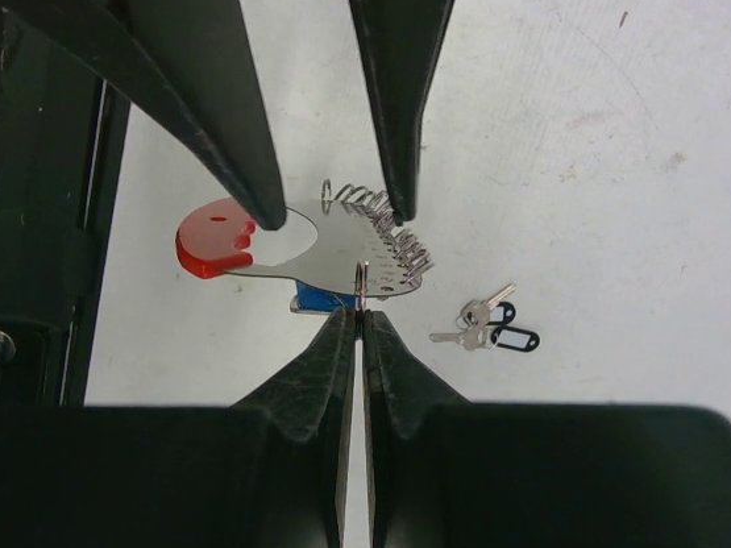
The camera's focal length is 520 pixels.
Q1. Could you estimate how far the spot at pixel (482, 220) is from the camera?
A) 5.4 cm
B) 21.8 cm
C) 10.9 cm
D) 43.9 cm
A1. D) 43.9 cm

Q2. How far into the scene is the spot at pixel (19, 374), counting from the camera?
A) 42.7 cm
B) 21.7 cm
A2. A) 42.7 cm

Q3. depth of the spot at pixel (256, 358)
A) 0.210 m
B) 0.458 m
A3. B) 0.458 m

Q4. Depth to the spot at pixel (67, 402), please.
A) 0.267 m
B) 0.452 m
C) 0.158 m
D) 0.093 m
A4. B) 0.452 m

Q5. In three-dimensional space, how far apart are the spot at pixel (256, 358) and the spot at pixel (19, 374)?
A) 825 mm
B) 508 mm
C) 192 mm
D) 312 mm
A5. C) 192 mm

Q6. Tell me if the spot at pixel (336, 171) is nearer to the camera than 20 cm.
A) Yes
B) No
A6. B) No

